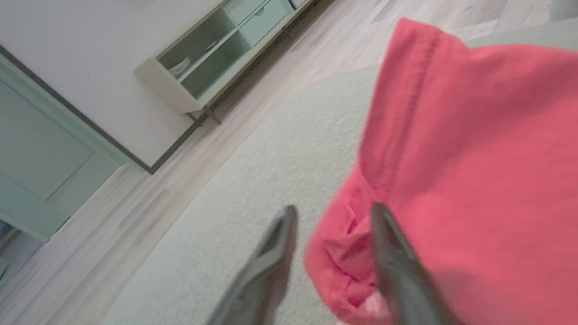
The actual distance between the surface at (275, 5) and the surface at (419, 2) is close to 3.5 feet.
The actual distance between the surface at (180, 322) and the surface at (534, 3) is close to 4.1 feet.
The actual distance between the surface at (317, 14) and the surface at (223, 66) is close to 3.0 feet.
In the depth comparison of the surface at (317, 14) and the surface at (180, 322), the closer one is the surface at (180, 322).
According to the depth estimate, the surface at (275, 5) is 7.1 feet from the camera.
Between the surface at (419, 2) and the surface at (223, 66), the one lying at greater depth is the surface at (223, 66).
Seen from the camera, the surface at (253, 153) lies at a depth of 1.3 feet.
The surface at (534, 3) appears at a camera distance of 2.9 feet.
